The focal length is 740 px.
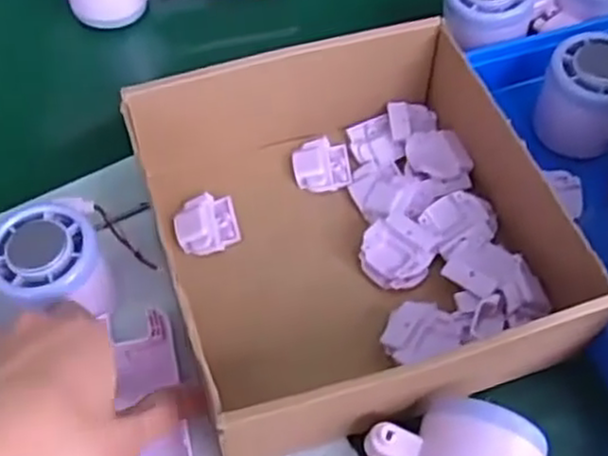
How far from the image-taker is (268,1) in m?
0.597

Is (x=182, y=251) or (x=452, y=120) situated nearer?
(x=182, y=251)

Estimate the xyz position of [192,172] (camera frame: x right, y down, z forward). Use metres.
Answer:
(-0.065, -0.032, 0.434)

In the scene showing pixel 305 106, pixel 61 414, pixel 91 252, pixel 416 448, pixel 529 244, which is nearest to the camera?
pixel 61 414

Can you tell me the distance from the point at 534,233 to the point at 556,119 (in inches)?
3.31

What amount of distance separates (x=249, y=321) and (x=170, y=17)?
295 millimetres

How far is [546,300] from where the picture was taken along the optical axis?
0.390m

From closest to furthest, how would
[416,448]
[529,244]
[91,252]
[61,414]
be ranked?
1. [61,414]
2. [416,448]
3. [91,252]
4. [529,244]

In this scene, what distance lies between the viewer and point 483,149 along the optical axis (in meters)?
0.434

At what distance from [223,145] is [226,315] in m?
0.105

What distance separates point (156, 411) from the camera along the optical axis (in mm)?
320

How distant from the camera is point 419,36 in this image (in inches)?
17.64

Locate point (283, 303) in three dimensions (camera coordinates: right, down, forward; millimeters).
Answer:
(-12, 42, 411)

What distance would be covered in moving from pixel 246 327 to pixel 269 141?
0.124 meters

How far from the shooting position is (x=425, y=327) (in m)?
0.385

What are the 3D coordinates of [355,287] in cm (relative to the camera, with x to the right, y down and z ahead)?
(2.9, 3.3, 41.3)

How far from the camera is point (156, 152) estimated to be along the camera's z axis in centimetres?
42.2

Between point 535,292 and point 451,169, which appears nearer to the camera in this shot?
point 535,292

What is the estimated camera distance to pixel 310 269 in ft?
1.386

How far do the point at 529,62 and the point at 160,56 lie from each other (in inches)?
11.39

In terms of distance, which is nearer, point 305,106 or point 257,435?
point 257,435

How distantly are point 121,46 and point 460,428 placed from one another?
1.343ft

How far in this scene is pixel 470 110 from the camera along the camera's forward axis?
0.436 m
